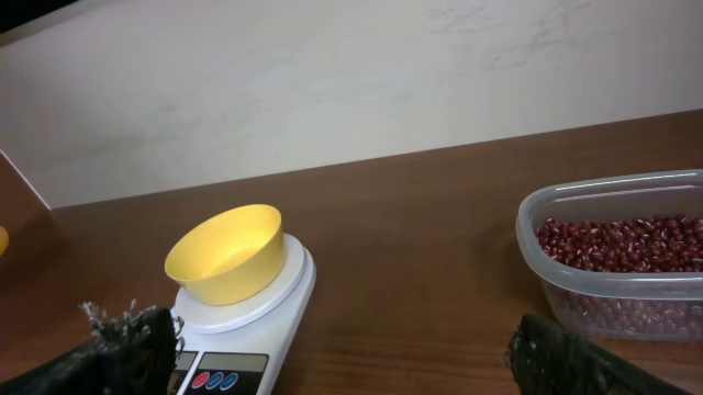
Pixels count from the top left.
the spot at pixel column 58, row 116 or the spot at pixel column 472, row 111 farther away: The spot at pixel column 58, row 116
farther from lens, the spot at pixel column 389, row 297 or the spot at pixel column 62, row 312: The spot at pixel column 62, row 312
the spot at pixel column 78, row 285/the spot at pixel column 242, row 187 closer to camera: The spot at pixel column 78, row 285
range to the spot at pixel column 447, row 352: 27.7 centimetres
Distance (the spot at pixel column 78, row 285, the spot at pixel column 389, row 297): 48.5 centimetres
